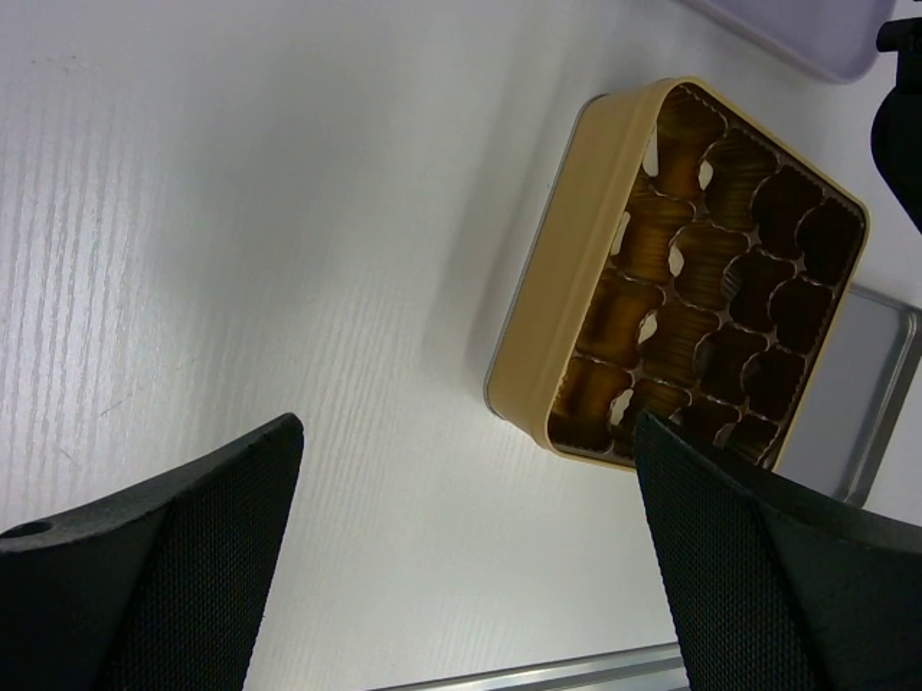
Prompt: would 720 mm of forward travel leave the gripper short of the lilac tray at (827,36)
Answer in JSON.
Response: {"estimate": false}

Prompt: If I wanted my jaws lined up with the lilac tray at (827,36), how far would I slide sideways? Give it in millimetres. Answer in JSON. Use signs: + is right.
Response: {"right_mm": 228}

